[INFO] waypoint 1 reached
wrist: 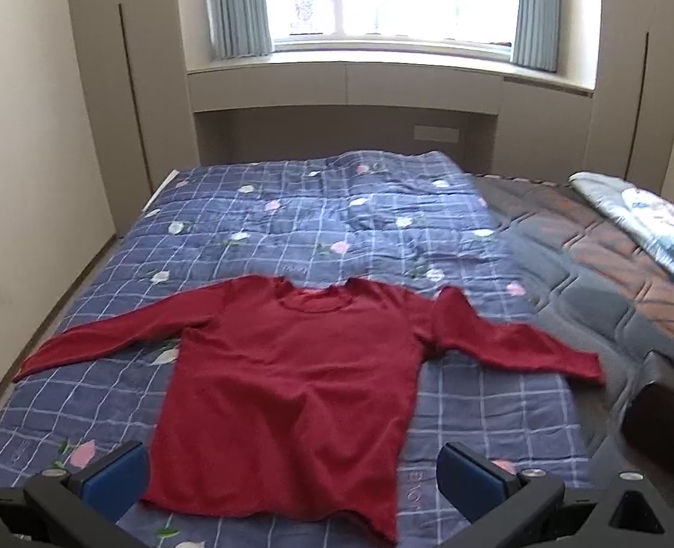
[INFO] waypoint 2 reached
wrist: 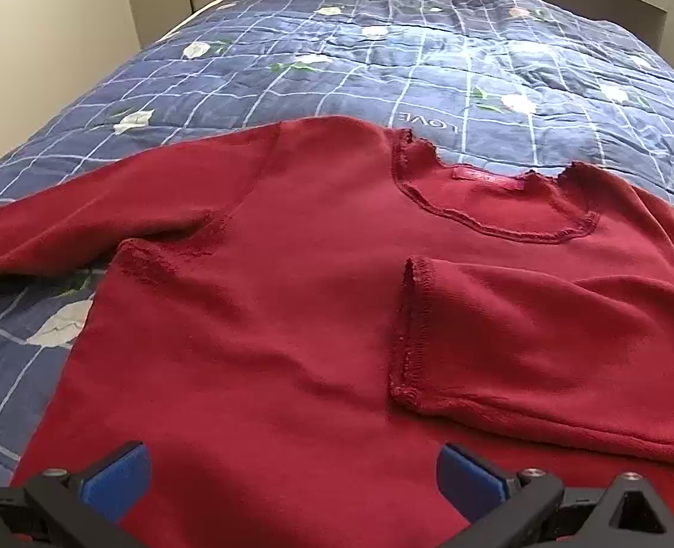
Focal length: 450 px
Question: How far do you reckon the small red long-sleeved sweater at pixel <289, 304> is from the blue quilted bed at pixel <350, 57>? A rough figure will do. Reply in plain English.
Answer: The straight-line distance between the small red long-sleeved sweater at pixel <289, 304> and the blue quilted bed at pixel <350, 57> is 0.4 m.

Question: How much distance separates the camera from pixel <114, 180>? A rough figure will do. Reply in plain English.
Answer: The image puts pixel <114, 180> at a depth of 0.3 m.

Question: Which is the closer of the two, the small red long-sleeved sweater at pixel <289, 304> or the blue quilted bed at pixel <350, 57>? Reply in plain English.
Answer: For the small red long-sleeved sweater at pixel <289, 304> versus the blue quilted bed at pixel <350, 57>, closer to the camera is the small red long-sleeved sweater.

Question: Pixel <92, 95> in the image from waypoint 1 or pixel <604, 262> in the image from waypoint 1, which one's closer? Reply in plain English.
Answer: Between pixel <604, 262> in the image from waypoint 1 and pixel <92, 95> in the image from waypoint 1, the lens is nearest to pixel <604, 262> in the image from waypoint 1.

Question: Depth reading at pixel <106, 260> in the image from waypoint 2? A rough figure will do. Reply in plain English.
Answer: The distance between the lens and pixel <106, 260> in the image from waypoint 2 is 0.3 m.

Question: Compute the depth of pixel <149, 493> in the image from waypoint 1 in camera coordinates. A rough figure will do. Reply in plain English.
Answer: Pixel <149, 493> in the image from waypoint 1 has a depth from the camera of 0.5 m.

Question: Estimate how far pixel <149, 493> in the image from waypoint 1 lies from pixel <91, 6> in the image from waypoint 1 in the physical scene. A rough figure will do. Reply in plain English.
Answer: The real-world distance between pixel <91, 6> in the image from waypoint 1 and pixel <149, 493> in the image from waypoint 1 is approximately 2.1 m.

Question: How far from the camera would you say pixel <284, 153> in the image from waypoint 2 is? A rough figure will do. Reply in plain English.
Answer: Measured from the camera, pixel <284, 153> in the image from waypoint 2 is 0.3 m away.

